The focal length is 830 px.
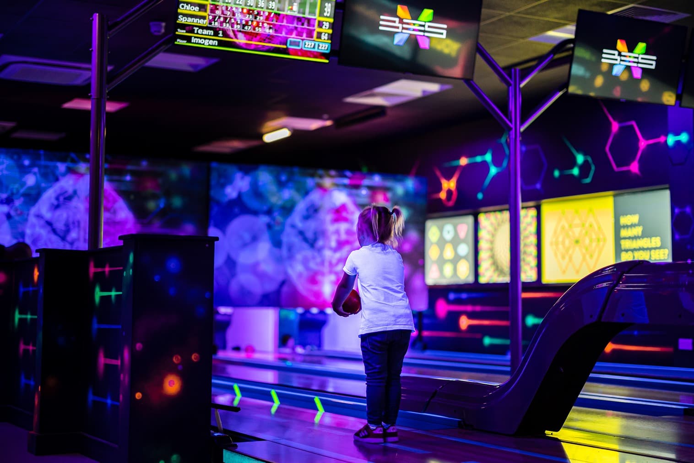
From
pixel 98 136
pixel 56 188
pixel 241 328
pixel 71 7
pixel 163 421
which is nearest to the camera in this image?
pixel 163 421

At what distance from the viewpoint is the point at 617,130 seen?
8945 millimetres

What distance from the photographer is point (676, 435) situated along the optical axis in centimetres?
441

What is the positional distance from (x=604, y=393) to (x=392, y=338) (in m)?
3.18

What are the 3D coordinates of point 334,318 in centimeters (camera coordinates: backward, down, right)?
(-1307, 138, -20)

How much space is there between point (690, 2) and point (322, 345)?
315 inches

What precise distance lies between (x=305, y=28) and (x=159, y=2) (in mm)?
933

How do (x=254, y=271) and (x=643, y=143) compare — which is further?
(x=254, y=271)

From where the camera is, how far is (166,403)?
11.8 feet

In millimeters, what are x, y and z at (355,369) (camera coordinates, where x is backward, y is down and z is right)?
(-8773, 1461, 90)

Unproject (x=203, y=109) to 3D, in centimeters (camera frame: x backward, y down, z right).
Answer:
(-1027, -151, -177)

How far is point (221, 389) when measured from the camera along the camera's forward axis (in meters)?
7.50

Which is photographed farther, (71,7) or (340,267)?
(340,267)

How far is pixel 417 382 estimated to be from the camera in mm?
5418

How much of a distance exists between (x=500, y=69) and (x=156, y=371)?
12.2 feet

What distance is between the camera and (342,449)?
3879 millimetres

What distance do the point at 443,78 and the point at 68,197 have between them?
4.74 m

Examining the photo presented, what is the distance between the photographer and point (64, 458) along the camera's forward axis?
13.6ft

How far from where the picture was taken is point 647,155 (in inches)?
338

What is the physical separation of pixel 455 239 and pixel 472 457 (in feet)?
26.1

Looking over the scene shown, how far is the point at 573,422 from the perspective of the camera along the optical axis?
4.91m

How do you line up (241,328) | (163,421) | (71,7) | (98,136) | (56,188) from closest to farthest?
(163,421), (98,136), (71,7), (56,188), (241,328)

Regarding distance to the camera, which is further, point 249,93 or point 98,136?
point 249,93
